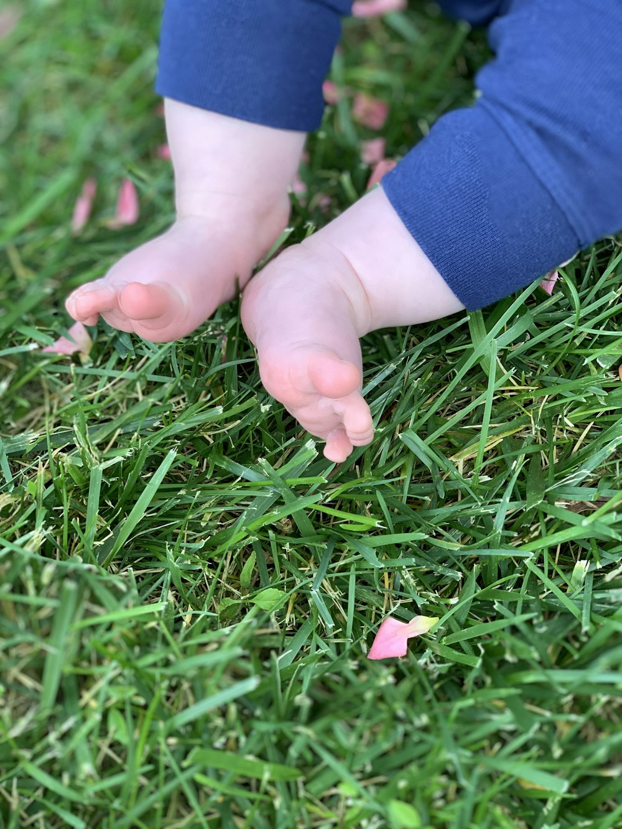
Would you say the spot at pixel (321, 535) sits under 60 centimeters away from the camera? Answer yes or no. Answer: Yes.
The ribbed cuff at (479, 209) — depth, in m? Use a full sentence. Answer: Measured from the camera, the ribbed cuff at (479, 209) is 0.458 meters away.
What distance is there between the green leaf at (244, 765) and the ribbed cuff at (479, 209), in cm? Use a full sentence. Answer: The direct distance between the green leaf at (244, 765) and the ribbed cuff at (479, 209) works out to 23.6 centimeters.
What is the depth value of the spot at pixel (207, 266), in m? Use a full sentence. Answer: In camera coordinates, the spot at pixel (207, 266) has a depth of 0.474 meters.
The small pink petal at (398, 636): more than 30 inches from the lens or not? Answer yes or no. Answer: No.
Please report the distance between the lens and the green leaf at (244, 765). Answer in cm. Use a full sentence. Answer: The z-distance from the camera to the green leaf at (244, 765) is 40.3 centimeters.
